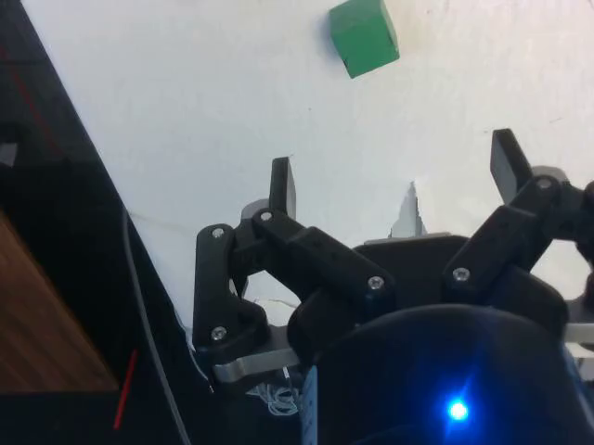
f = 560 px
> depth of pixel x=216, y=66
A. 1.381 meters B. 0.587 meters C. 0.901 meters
B
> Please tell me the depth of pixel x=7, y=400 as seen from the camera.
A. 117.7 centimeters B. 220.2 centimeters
A
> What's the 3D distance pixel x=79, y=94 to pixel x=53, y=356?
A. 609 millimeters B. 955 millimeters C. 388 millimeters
A
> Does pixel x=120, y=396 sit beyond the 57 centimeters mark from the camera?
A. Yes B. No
A
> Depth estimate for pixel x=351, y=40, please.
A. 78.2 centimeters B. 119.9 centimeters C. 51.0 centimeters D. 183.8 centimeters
C
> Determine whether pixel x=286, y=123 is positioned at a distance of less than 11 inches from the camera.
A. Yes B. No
B
